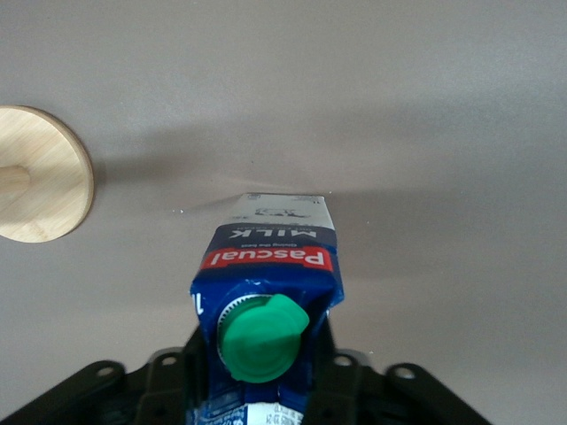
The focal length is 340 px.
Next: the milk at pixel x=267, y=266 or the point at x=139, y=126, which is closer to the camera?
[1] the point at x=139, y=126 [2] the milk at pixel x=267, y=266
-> [2] the milk at pixel x=267, y=266
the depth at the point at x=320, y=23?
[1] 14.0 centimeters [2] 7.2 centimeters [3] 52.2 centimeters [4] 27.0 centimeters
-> [4] 27.0 centimeters
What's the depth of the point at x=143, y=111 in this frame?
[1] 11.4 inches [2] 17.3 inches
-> [1] 11.4 inches
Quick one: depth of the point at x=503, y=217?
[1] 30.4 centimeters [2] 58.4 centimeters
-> [1] 30.4 centimeters
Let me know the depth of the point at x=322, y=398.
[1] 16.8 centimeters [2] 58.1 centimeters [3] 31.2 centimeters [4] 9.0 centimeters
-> [4] 9.0 centimeters
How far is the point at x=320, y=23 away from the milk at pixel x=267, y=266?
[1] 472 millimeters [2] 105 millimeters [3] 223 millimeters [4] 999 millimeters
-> [3] 223 millimeters
